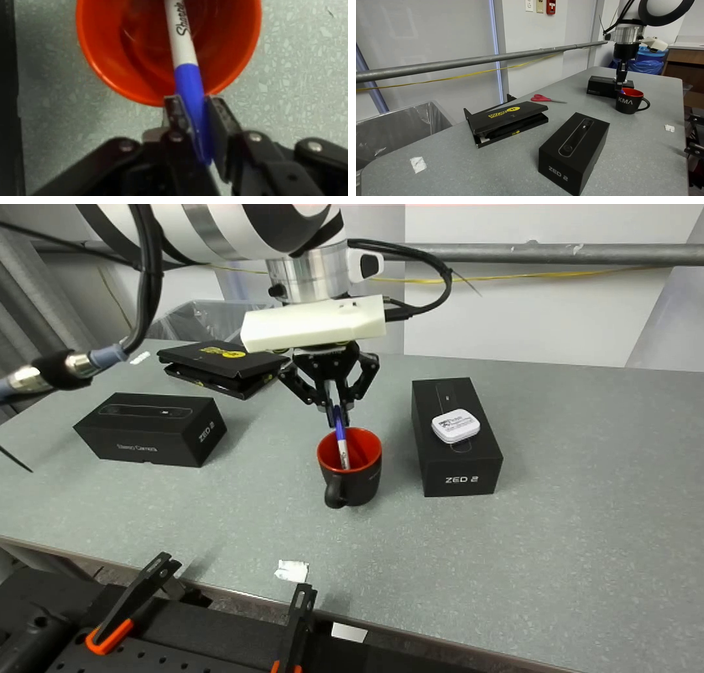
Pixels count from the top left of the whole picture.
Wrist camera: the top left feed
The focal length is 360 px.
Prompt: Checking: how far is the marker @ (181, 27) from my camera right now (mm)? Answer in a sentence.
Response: From the viewpoint of this photo, the marker @ (181, 27) is 191 mm away.

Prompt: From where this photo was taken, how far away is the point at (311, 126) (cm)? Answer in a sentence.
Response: From the viewpoint of this photo, the point at (311, 126) is 28.4 cm away.

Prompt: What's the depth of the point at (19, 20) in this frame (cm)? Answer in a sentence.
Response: The z-distance from the camera to the point at (19, 20) is 24.5 cm.

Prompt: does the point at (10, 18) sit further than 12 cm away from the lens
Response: Yep

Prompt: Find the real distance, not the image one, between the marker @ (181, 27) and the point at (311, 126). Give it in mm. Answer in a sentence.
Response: A string stretched from the marker @ (181, 27) to the point at (311, 126) would measure 147 mm.

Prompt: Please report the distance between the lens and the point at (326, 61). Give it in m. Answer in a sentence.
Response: From the viewpoint of this photo, the point at (326, 61) is 0.268 m away.

